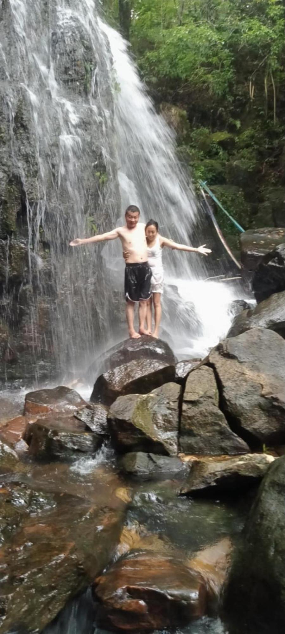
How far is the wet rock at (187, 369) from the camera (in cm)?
570.3
